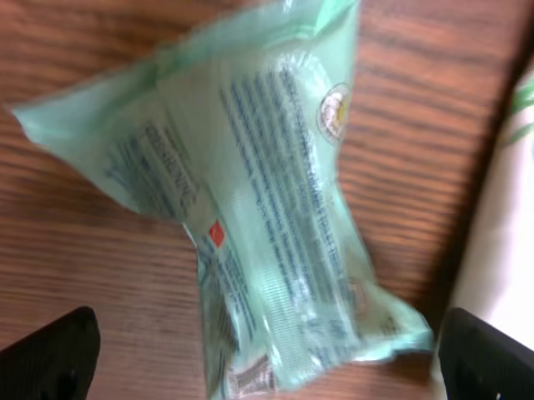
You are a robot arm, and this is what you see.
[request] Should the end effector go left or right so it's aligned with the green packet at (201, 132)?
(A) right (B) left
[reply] (B)
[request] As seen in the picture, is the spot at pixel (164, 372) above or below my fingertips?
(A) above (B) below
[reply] (B)
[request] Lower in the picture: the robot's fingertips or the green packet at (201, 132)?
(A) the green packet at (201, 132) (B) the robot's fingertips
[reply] (B)
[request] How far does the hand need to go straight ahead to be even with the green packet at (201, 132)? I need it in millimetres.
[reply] 11 millimetres.
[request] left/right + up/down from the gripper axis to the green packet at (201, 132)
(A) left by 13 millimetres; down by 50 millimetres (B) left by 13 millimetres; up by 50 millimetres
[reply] (B)
